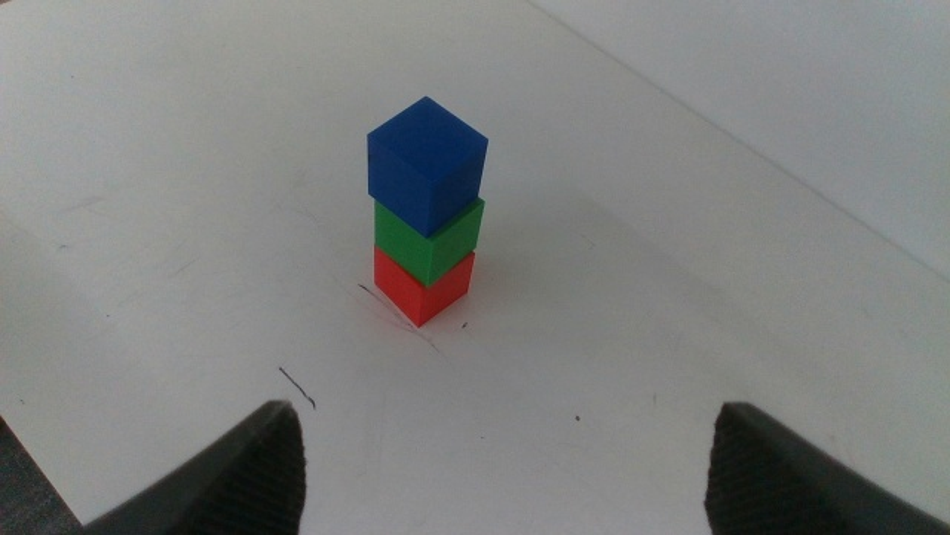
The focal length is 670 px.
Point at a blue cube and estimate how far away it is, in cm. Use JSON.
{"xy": [426, 147], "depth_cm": 37.4}
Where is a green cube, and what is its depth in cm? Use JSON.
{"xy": [426, 257], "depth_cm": 41.9}
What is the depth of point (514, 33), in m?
0.70
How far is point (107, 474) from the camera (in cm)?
39.8
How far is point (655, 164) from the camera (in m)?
0.61
